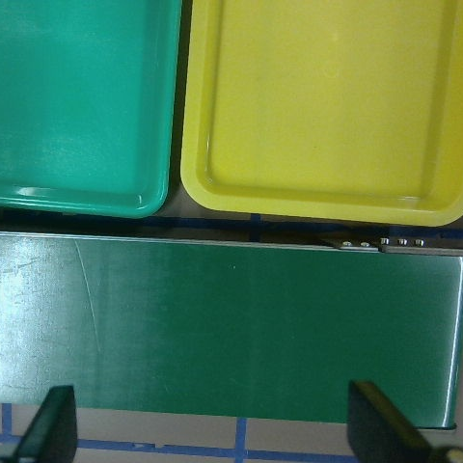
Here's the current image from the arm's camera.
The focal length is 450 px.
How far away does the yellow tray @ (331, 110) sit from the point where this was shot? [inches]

About 16.5 in.

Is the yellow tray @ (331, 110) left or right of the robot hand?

Right.

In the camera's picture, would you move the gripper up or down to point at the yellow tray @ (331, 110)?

Up.

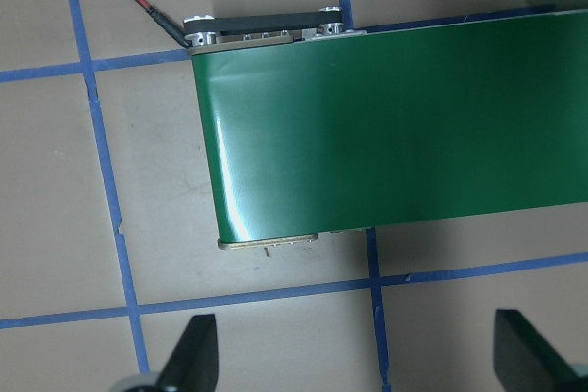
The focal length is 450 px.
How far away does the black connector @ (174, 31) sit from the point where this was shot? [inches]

About 15.9 in.

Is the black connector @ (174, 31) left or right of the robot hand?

Left.

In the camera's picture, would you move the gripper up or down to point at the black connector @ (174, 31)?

Up.

